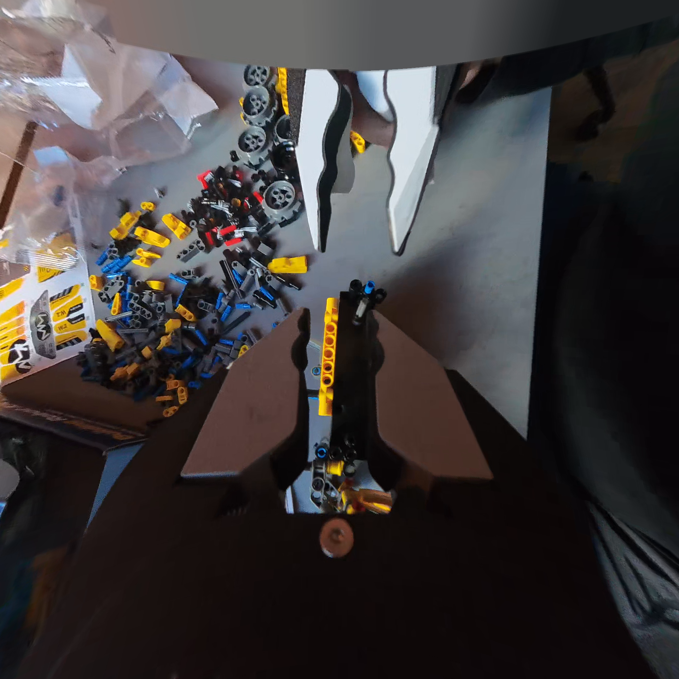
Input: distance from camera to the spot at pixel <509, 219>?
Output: ~9.3 in
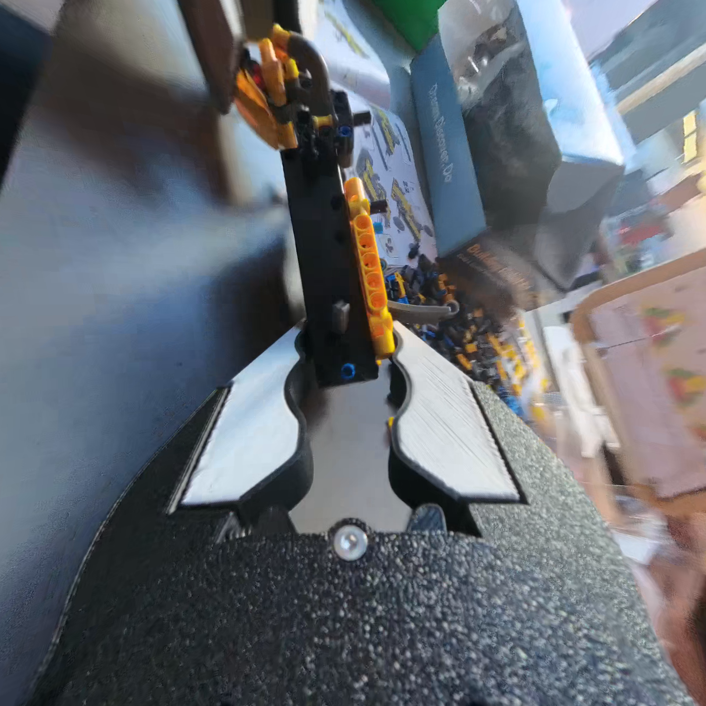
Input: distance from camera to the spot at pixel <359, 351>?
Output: ~4.6 in
